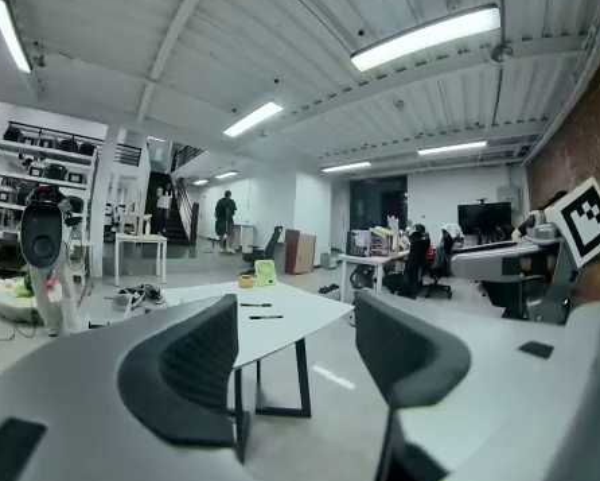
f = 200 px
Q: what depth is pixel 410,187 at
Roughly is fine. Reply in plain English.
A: Pixel 410,187 has a depth from the camera of 473 centimetres.
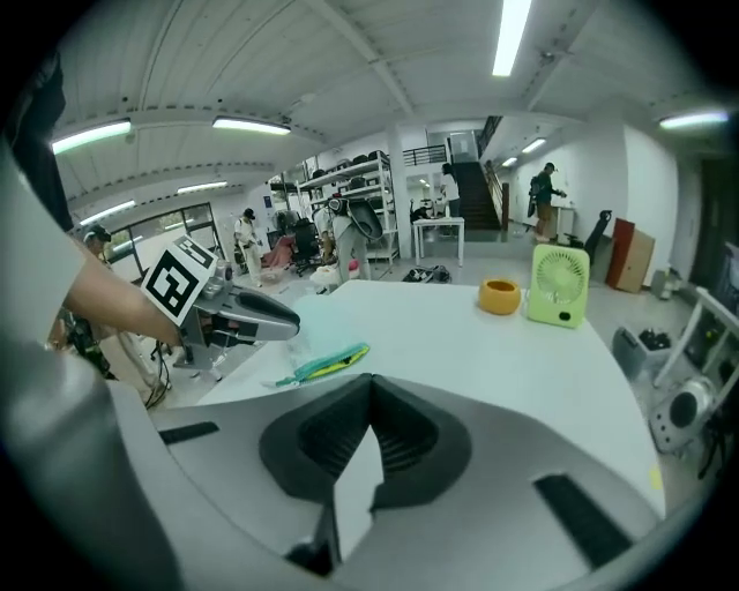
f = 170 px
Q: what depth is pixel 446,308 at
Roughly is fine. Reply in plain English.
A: Pixel 446,308 has a depth from the camera of 40 centimetres.
